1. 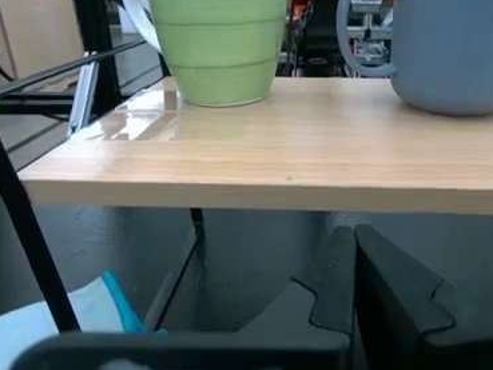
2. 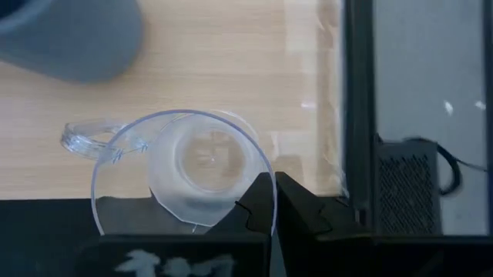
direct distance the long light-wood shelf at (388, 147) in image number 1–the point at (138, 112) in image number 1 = 0.157 m.
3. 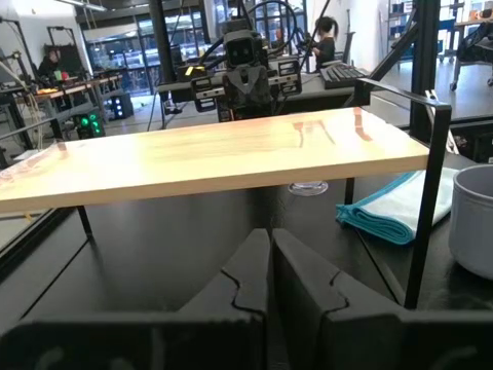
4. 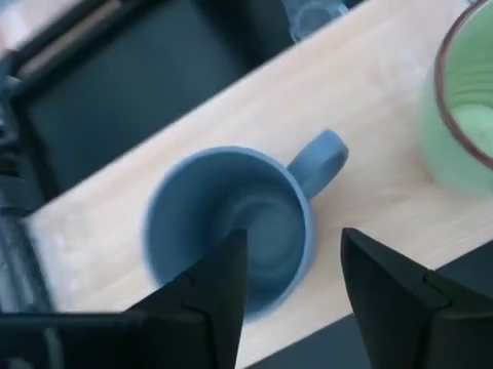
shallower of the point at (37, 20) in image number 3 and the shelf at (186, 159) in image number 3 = The shelf at (186, 159) in image number 3.
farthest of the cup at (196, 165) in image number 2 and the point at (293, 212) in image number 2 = The cup at (196, 165) in image number 2.
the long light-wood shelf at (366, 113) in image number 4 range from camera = 0.232 m.
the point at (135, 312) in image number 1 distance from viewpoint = 0.350 m.
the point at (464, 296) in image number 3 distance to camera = 0.304 m.
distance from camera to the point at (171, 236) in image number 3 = 0.473 m.
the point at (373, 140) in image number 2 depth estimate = 0.199 m.
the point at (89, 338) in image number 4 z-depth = 0.036 m.
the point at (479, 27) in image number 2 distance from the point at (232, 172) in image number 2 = 1.640 m.
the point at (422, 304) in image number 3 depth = 0.303 m.
